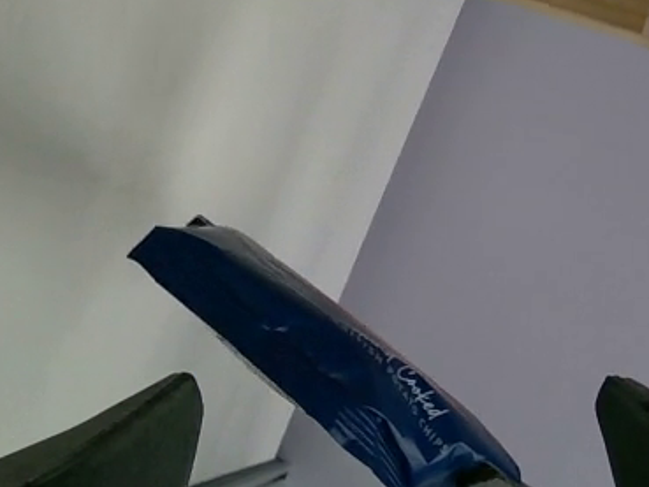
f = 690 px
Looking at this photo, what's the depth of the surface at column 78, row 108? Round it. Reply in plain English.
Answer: The photo places the surface at column 78, row 108 at a depth of 0.29m.
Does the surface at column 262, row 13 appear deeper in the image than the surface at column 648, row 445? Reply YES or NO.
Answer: YES.
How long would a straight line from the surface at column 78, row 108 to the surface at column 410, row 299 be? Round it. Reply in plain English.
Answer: Measured point to point, the surface at column 78, row 108 and the surface at column 410, row 299 are 0.60m apart.
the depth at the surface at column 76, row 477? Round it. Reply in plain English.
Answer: The surface at column 76, row 477 is at a depth of 0.09m.
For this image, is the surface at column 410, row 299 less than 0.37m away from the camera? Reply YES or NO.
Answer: NO.
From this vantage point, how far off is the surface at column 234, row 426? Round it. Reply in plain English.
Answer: The distance between the lens and the surface at column 234, row 426 is 0.60m.
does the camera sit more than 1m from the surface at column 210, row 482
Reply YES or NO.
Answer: NO.
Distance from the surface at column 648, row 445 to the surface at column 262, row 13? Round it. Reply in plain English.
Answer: The distance from the surface at column 262, row 13 to the surface at column 648, row 445 is 0.35m.
